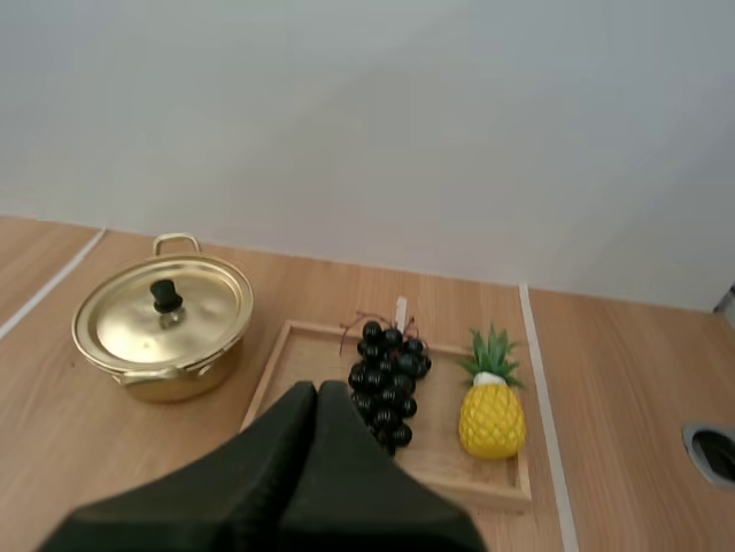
Q: If the frame stays fixed, which way must the picture move to put the pineapple in the centre, left or right?
(a) right
(b) left
A: (b) left
Q: If the pineapple were nudged toward the picture's centre line, which way would it travel, right or left?
(a) left
(b) right
A: (a) left
